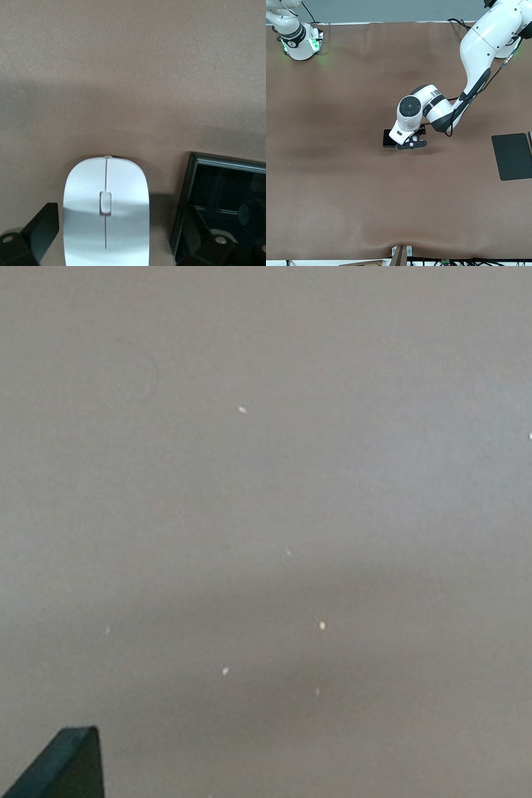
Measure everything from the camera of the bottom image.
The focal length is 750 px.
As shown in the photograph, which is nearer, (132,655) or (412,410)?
(412,410)

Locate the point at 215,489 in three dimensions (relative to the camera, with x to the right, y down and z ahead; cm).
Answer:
(-3.8, -3.4, 59.6)

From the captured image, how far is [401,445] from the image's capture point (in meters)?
0.567

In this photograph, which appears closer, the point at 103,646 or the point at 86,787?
the point at 86,787

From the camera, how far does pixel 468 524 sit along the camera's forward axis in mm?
559

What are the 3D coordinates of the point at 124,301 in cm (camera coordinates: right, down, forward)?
(-11.2, -18.5, 60.5)

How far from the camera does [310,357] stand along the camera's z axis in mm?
578

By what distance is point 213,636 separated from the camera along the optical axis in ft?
1.969

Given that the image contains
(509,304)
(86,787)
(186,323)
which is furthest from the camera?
(186,323)

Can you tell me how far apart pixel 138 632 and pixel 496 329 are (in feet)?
1.197

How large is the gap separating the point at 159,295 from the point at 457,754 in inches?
16.74

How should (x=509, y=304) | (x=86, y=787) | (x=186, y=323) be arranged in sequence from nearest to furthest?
(x=86, y=787)
(x=509, y=304)
(x=186, y=323)

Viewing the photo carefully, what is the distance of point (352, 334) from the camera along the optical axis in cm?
57.1

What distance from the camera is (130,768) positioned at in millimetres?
616

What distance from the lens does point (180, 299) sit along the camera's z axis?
0.596 meters

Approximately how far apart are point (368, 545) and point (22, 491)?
279 millimetres

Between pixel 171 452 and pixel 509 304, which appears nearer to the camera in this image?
pixel 509 304

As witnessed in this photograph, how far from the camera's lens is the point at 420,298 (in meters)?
0.560

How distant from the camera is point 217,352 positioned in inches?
23.30

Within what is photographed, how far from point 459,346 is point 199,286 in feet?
0.692

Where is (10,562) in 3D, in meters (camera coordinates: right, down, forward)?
(-0.199, 0.023, 0.630)

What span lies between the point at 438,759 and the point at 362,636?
0.357 feet

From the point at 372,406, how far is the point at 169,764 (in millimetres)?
318
